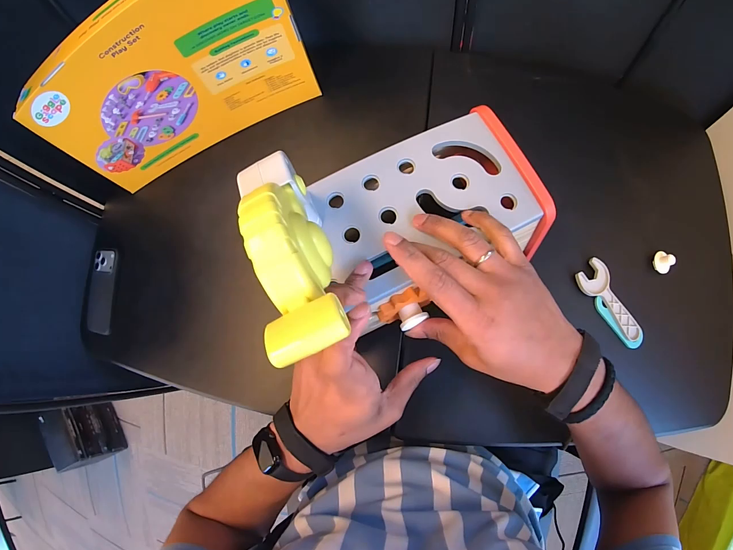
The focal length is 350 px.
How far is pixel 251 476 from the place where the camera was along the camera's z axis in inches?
11.38

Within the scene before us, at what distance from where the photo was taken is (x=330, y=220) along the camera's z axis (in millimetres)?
305

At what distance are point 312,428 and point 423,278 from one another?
0.509 feet

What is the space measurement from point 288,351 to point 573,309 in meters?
0.40

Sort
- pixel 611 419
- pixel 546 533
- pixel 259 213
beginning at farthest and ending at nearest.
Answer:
pixel 546 533, pixel 611 419, pixel 259 213

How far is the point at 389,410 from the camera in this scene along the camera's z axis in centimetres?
28.0

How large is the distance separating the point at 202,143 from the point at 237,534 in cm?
56.6

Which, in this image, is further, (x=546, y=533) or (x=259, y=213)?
(x=546, y=533)

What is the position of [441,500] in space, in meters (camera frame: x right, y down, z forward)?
(0.073, 0.234, 0.302)

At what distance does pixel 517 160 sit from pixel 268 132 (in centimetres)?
39.8

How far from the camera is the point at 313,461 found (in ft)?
0.89

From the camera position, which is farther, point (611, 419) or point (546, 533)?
point (546, 533)

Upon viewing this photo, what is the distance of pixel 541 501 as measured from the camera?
0.42 metres

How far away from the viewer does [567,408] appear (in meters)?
0.23

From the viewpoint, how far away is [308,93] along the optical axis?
1.620 ft

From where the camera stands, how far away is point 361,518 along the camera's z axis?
0.29 metres

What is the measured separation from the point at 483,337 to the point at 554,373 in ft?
0.22

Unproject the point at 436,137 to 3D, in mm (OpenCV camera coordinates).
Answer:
(64, -128, 305)

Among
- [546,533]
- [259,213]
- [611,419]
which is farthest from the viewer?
[546,533]

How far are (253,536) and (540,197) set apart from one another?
1.556 feet

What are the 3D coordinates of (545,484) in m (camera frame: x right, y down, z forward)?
(0.276, 0.335, 0.431)

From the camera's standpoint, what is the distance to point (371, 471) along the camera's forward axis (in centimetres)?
35.4

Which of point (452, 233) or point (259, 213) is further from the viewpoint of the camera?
point (452, 233)
